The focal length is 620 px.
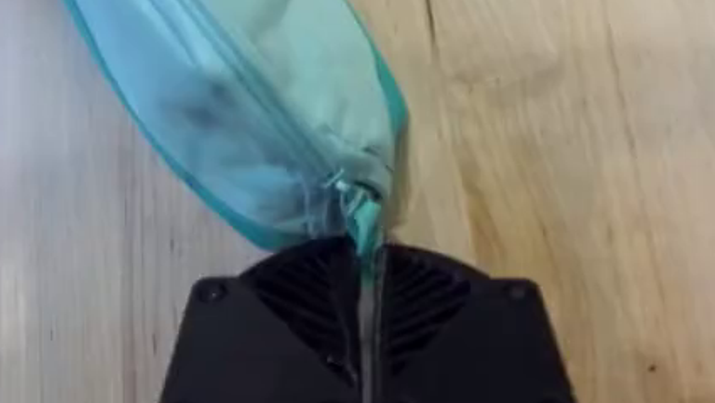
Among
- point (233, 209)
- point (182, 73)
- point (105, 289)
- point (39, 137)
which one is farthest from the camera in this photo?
point (39, 137)

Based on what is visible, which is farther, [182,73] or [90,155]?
[90,155]

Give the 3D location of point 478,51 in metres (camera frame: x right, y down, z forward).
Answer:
(0.048, -0.060, 0.244)

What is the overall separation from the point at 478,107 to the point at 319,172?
0.08 m

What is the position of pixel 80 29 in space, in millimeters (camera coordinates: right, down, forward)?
(-120, -74, 267)

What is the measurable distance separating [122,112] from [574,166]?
18.5 centimetres

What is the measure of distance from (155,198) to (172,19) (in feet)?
0.32

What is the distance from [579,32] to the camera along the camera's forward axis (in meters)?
0.24

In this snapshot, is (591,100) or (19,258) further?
(19,258)

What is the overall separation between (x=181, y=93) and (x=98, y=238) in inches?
3.53

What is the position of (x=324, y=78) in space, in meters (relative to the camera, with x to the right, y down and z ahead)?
(-0.011, -0.040, 0.198)

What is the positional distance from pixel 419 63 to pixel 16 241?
0.18m

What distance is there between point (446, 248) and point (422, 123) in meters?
0.05

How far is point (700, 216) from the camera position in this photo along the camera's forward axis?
0.705 ft

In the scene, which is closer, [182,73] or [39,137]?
[182,73]

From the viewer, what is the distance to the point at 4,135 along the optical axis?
10.59 inches

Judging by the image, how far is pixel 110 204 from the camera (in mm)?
252

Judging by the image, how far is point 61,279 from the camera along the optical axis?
0.812ft

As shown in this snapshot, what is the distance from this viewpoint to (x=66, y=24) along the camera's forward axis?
279 millimetres

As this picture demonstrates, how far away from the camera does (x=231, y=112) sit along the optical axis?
188 mm

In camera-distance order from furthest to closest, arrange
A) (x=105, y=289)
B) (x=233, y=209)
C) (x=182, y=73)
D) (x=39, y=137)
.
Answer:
(x=39, y=137), (x=105, y=289), (x=233, y=209), (x=182, y=73)

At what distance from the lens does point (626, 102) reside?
0.752ft

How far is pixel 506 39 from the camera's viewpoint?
24.3 centimetres
